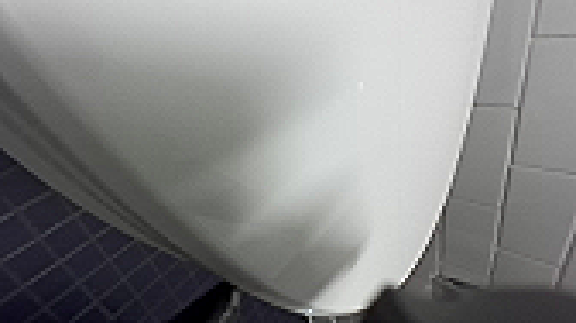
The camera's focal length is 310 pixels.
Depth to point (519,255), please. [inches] 17.5 in.
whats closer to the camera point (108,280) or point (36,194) Point (36,194).
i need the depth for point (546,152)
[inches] It's roughly 14.1 in from the lens.
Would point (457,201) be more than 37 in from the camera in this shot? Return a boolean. False
